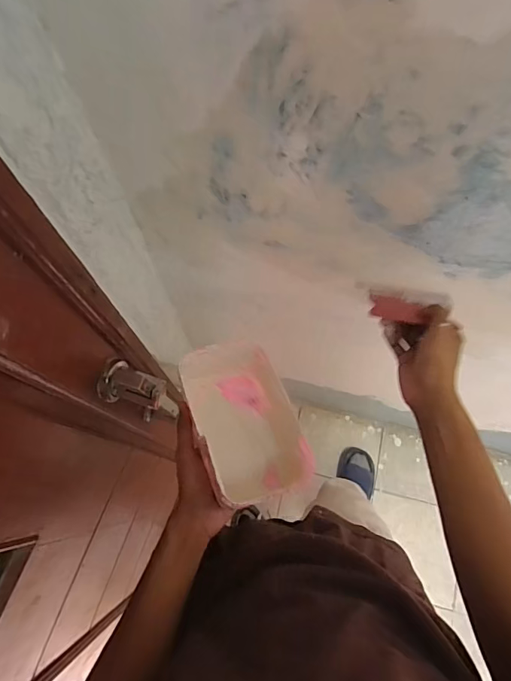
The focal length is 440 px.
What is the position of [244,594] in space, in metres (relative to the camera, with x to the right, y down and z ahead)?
(-0.010, 0.242, 0.424)

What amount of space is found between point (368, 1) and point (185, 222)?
40.3 centimetres

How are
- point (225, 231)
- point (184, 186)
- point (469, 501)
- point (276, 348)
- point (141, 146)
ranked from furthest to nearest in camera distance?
point (276, 348) > point (225, 231) > point (184, 186) > point (141, 146) > point (469, 501)

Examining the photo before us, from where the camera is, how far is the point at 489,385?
1.123 metres

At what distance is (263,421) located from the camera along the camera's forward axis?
57.1 cm

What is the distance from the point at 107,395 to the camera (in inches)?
19.61

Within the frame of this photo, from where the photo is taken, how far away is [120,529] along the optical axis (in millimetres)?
807

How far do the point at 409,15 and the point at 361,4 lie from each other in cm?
3.6

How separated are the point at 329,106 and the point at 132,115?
227mm

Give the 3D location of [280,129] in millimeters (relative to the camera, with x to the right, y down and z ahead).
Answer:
(25, -216, 446)

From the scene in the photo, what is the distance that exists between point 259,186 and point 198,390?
0.268 meters

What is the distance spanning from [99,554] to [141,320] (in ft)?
1.339

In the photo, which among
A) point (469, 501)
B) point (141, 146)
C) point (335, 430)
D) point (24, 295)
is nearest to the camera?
point (24, 295)

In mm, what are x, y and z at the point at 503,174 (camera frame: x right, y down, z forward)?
(243, -162, 430)

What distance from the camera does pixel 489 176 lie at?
0.437m

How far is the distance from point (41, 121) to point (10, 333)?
0.806 ft

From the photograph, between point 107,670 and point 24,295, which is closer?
point 24,295

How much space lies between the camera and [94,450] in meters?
0.551

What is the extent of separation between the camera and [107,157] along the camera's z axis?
1.864 feet

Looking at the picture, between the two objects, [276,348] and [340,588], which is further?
[276,348]

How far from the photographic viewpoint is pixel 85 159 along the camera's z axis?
52.7 centimetres

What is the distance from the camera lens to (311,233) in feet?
2.004

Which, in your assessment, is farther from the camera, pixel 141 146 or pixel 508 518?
pixel 141 146
